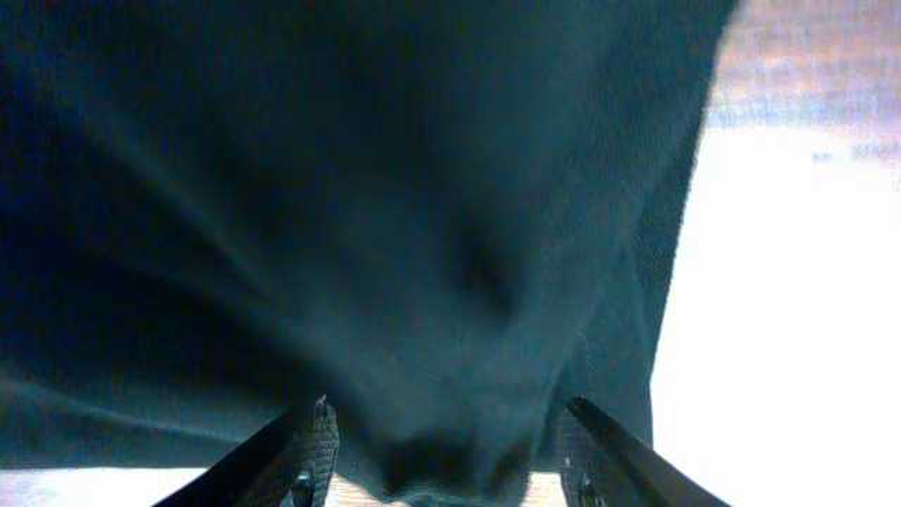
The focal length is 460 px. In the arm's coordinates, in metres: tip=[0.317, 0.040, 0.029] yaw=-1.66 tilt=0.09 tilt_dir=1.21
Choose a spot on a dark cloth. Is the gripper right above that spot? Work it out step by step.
Dark cloth: pixel (342, 195)
Where the gripper would land: (457, 330)
Error right in the image ≈ -0.028 m
Error up in the image ≈ 0.039 m
Image right, in the arm's axes = (cos(yaw), sin(yaw)) = (cos(-1.66), sin(-1.66)) = (-0.089, -0.996)
Image up, in the arm's axes = (-sin(yaw), cos(yaw)) = (0.996, -0.089)
Move = error right * image right + error up * image up = -0.028 * (-0.089, -0.996) + 0.039 * (0.996, -0.089) = (0.041, 0.024) m
Goal = tip + move = (0.317, 0.040) + (0.041, 0.024) = (0.358, 0.064) m
Length of the move = sqrt(0.041^2 + 0.024^2) = 0.048 m
Lined up (within 0.02 m)? 0.048 >= 0.02, so no
